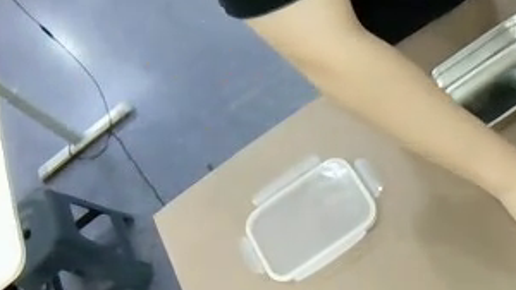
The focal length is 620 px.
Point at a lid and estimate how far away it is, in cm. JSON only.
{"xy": [317, 211], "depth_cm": 91.3}
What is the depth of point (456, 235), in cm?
83.2
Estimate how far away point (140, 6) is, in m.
2.611
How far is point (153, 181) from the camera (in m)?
2.191
